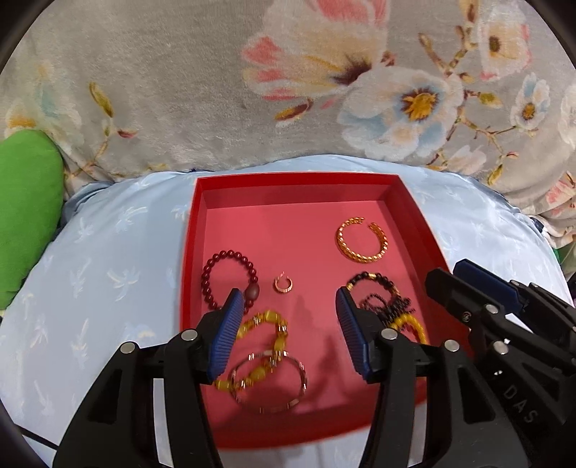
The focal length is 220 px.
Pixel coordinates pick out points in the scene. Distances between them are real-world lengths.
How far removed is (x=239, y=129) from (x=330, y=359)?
1.018ft

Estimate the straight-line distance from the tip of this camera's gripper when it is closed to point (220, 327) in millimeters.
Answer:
56

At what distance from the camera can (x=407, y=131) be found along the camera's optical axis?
30.7 centimetres

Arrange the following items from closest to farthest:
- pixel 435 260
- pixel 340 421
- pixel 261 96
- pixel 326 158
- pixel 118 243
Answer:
pixel 340 421 → pixel 435 260 → pixel 118 243 → pixel 261 96 → pixel 326 158

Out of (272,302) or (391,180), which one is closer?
(272,302)

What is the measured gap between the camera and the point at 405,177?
32.9cm

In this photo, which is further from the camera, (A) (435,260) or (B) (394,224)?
(B) (394,224)

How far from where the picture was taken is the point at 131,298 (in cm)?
18.1

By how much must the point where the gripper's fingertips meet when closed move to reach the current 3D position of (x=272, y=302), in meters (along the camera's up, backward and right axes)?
(-0.028, -0.066, -0.014)

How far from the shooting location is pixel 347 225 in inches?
10.01

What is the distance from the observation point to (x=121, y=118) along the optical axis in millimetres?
224

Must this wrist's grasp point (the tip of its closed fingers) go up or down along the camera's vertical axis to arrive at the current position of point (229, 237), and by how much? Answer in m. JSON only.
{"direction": "up", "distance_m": 0.031}

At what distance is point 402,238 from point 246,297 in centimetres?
19.6

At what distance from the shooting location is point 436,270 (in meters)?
0.10

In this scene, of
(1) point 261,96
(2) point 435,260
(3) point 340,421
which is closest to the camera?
(3) point 340,421

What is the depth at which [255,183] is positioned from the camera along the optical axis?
232mm

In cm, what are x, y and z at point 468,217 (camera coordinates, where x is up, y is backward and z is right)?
(2.6, -27.8, 30.0)

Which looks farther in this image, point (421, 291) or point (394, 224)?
point (394, 224)

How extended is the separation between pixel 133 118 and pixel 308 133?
0.27m

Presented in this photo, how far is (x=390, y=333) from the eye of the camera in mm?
73

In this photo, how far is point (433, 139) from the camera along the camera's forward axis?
1.042 ft

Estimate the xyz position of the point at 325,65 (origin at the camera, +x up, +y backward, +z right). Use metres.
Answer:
(0.210, -0.216, 0.047)

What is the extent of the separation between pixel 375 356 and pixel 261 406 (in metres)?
0.13

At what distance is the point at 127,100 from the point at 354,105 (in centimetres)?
32.6

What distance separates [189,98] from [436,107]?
1.215 ft

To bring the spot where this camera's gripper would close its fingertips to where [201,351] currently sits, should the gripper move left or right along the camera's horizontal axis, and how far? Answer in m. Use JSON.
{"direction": "left", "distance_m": 0.032}

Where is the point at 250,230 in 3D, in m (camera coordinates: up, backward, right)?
(0.004, -0.240, -0.042)
